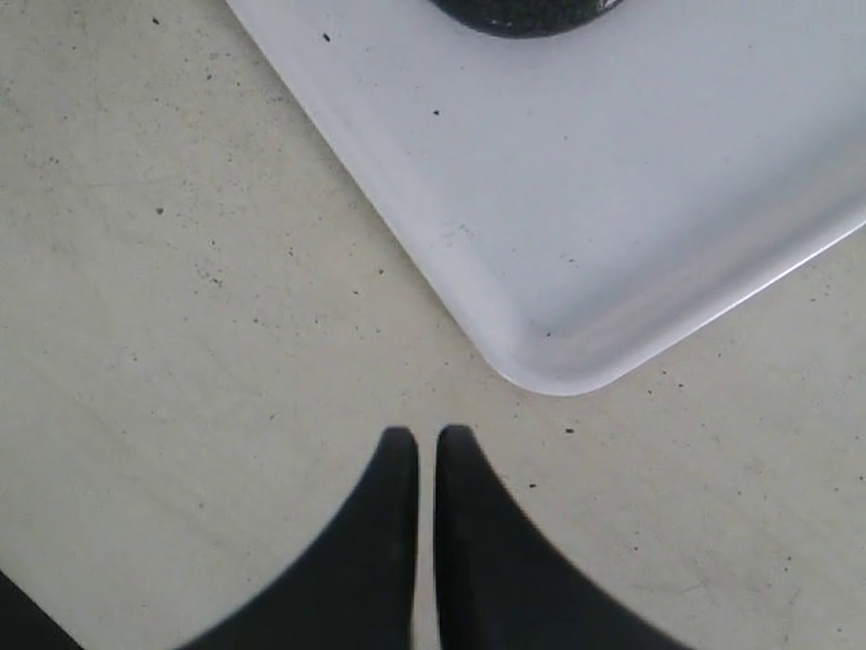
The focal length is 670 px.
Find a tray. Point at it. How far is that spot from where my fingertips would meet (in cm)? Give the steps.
Where the fingertips would meet: pixel (427, 474), depth ≈ 12.0 cm
Tray: pixel (597, 186), depth ≈ 22.9 cm
Ahead = object depth − fingertip depth = 22.9 − 12.0 = 10.9 cm
Right of the fingertips ≈ 5.8 cm
Down from the fingertips ≈ -7.0 cm
Total distance = √(ahead² + right² + down²) = √(10.9² + 5.8² + (-7.0)²) = 14.2 cm
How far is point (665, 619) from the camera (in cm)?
24.8
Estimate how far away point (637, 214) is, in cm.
22.9
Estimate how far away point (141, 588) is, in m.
0.285
